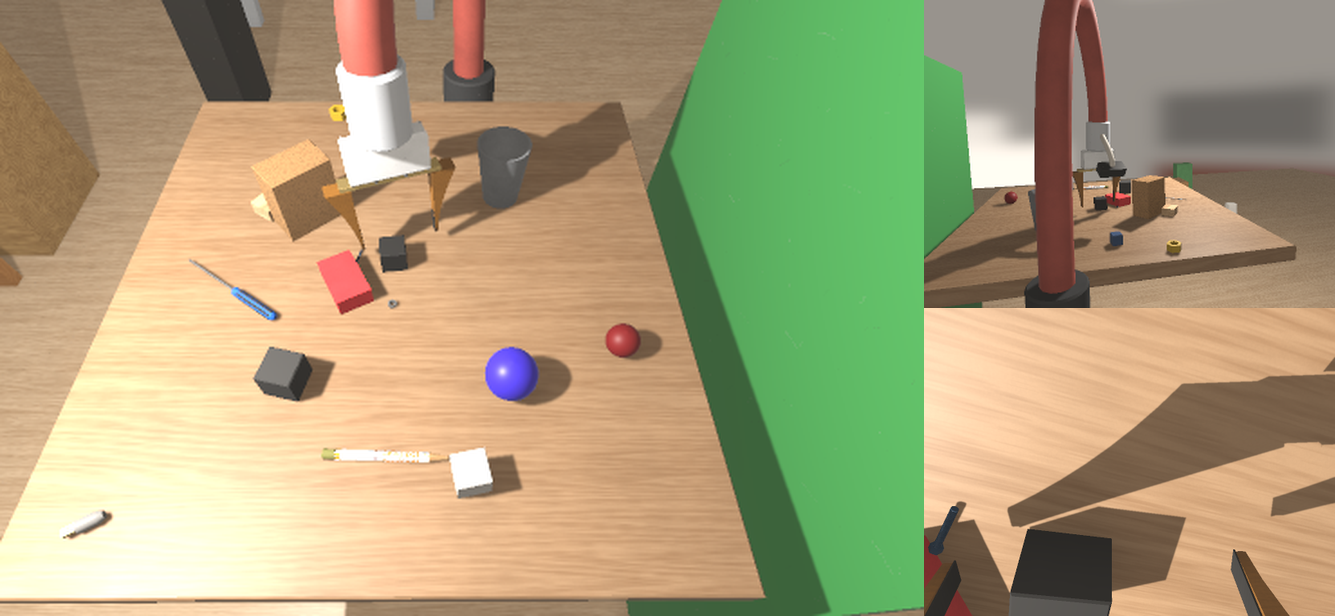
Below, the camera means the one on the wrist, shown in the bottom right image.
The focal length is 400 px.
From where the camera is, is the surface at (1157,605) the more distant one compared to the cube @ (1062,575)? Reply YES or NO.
YES.
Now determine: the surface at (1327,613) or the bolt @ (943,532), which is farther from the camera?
The surface at (1327,613).
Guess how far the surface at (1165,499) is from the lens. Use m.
0.15m.
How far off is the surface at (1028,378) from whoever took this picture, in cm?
12cm.
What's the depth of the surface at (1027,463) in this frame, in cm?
14cm.
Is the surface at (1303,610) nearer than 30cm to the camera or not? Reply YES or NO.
YES.
